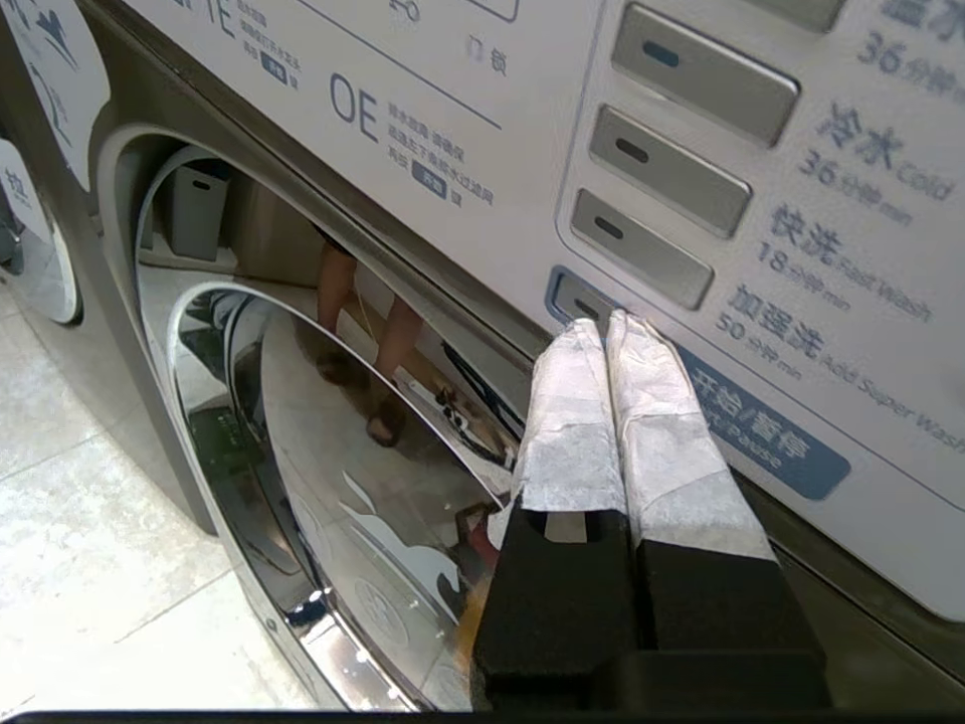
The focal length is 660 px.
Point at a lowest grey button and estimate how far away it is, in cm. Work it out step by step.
Location: (677, 174)
Endpoints: (594, 131), (741, 214)
Apparent span = √((741 − 594)² + (214 − 131)²) = 169 px
True span ≈ 3.0 cm
Depth = focal length × true span ÷ apparent span = 660 × 3.0 ÷ 169 = 11.7 cm
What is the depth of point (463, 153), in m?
0.139
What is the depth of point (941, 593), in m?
0.121
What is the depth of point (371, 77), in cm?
14.5
